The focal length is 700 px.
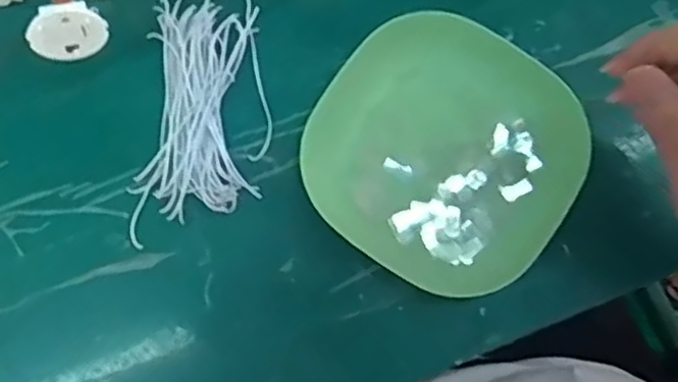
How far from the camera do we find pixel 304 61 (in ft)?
1.38

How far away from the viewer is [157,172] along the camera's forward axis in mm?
398

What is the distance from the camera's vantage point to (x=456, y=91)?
404mm

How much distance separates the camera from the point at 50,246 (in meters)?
0.39

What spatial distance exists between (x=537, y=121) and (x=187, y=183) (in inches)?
7.94

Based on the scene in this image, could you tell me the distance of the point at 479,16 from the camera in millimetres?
432

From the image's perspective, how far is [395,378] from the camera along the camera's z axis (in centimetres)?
39.4

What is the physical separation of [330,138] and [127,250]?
132 millimetres

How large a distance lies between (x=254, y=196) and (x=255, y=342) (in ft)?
0.27

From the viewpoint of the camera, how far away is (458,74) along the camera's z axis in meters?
0.40

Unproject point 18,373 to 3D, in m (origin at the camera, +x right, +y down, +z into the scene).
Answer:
(-0.177, 0.101, 0.383)

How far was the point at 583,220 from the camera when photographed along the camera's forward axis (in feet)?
1.36

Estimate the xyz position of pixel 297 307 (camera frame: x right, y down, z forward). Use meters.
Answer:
(-0.024, 0.065, 0.394)

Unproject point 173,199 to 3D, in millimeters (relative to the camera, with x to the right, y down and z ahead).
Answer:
(-94, 5, 395)

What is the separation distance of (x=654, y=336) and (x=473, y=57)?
56.8 cm

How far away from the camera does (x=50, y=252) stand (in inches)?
15.47

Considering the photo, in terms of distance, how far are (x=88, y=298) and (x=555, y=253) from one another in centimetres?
26.8

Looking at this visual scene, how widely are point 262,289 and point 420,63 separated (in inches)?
6.20
